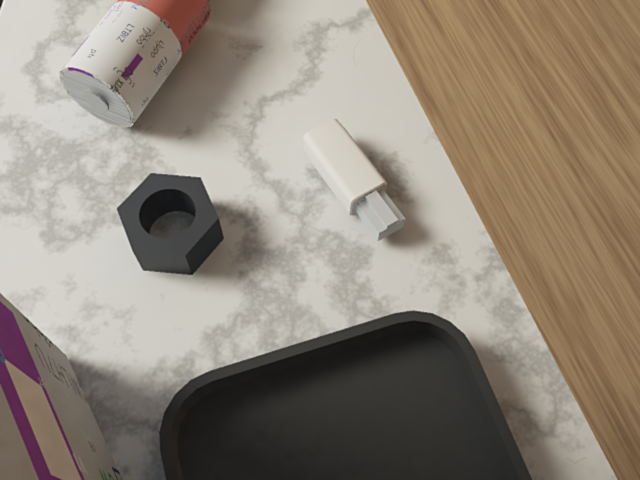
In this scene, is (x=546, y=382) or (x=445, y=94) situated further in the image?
(x=445, y=94)

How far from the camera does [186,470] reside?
226 millimetres

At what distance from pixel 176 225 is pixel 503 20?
138mm

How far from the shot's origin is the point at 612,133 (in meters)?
0.17

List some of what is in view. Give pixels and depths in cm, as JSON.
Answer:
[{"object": "plug", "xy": [352, 178], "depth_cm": 26.3}, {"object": "nut", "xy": [161, 203], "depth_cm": 26.4}]

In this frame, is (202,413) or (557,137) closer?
(557,137)

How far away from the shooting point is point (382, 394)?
0.778 ft

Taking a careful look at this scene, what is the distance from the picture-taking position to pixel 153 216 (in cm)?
26.6

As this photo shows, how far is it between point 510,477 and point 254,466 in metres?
0.08

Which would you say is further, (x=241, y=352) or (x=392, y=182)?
(x=392, y=182)

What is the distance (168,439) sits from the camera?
0.22 meters

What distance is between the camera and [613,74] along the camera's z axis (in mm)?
166

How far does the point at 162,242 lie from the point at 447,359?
0.11m

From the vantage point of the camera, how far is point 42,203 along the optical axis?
0.894 ft

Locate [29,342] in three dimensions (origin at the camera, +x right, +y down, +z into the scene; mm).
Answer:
(-81, 29, 197)

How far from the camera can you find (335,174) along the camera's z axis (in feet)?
0.87

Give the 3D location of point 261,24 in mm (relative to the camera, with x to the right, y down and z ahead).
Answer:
(-26, -96, 314)

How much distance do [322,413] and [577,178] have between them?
4.32 inches
